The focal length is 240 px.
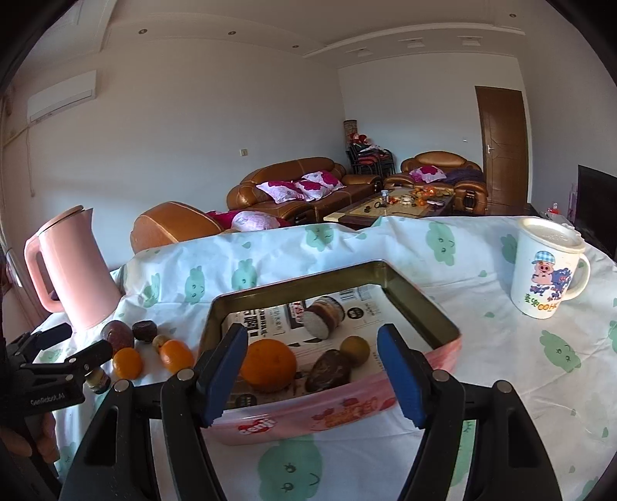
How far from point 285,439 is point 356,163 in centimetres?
428.7

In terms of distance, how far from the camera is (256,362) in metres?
0.170

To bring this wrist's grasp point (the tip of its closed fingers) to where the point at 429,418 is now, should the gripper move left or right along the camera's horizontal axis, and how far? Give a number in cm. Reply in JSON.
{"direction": "right", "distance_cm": 3.6}

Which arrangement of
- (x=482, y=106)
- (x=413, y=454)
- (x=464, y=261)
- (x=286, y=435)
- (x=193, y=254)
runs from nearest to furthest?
1. (x=413, y=454)
2. (x=286, y=435)
3. (x=464, y=261)
4. (x=193, y=254)
5. (x=482, y=106)

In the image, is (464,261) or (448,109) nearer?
(464,261)

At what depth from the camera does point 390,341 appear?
9.5 centimetres

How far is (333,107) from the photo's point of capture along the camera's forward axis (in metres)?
3.733

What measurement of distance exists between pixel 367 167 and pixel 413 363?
418.0 cm

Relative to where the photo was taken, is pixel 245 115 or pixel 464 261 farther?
pixel 245 115

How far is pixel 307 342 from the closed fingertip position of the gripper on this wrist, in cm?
10.9

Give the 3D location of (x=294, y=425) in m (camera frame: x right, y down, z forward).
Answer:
(-0.011, 0.106, 0.132)

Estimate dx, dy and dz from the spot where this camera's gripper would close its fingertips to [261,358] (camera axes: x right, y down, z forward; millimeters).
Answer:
(-40, 36, 42)

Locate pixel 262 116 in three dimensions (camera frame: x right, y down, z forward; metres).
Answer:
(-0.664, -2.020, 2.713)

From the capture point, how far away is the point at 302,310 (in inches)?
10.65

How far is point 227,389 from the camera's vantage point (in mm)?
79

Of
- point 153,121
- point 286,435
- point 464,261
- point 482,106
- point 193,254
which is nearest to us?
point 286,435

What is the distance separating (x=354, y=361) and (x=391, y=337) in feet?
0.316

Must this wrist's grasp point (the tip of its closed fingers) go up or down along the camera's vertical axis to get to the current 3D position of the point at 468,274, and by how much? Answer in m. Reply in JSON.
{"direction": "up", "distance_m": 0.024}

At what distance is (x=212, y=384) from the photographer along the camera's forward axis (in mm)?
70

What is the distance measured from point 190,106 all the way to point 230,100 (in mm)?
561

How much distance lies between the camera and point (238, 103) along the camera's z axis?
93.82 inches

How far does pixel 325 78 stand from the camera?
11.198ft

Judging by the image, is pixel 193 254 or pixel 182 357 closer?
pixel 182 357

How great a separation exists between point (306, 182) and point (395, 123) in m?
2.379

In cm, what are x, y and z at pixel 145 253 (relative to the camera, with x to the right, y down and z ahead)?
(-33.7, -2.6, 39.5)

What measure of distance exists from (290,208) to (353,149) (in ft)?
8.129

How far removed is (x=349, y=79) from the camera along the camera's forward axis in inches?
140.16
